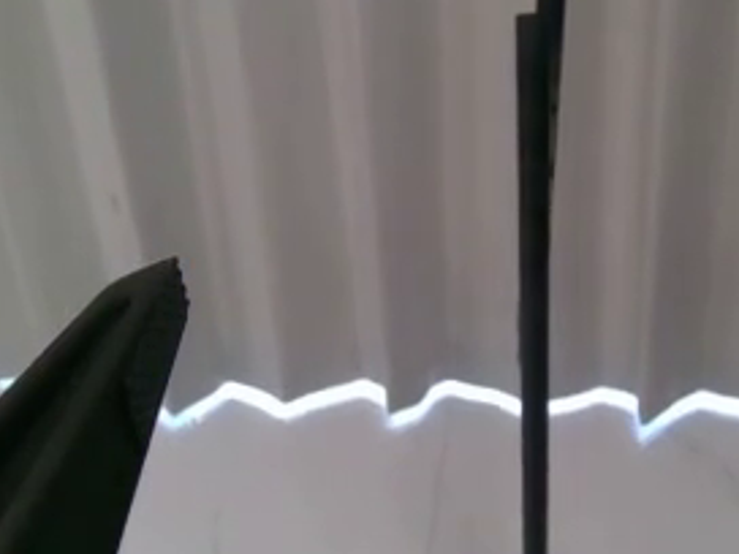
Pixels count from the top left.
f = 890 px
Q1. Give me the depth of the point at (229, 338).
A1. 1.60 m

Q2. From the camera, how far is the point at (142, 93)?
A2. 1.41 m

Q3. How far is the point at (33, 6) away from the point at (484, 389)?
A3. 0.94 m

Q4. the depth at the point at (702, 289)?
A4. 1.36 m

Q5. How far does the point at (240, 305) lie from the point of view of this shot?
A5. 1.56 m

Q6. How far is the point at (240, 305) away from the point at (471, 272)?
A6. 0.41 m

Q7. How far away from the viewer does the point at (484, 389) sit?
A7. 1.52 m

